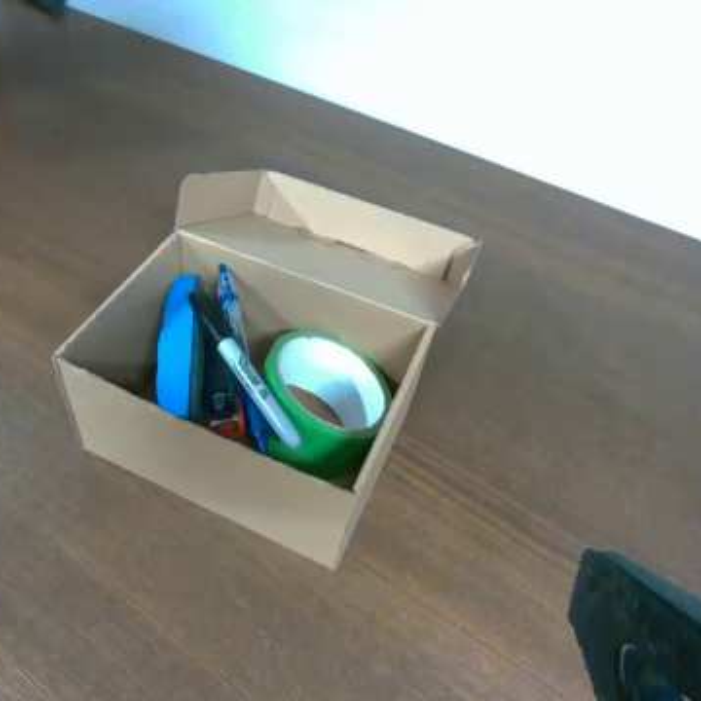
The off-center distance of the blue pen near 228,300 from the gripper centerline is 3.5cm left.
Relative to the end effector, the green tape roll near 314,363 falls on the right.
The sideways correction needed to align the end effector with the blue magnetic whiteboard duster near 180,343 is 6.4cm left.
The approach-axis offset between the TCP and the blue magnetic whiteboard duster near 180,343 is 29.6cm.
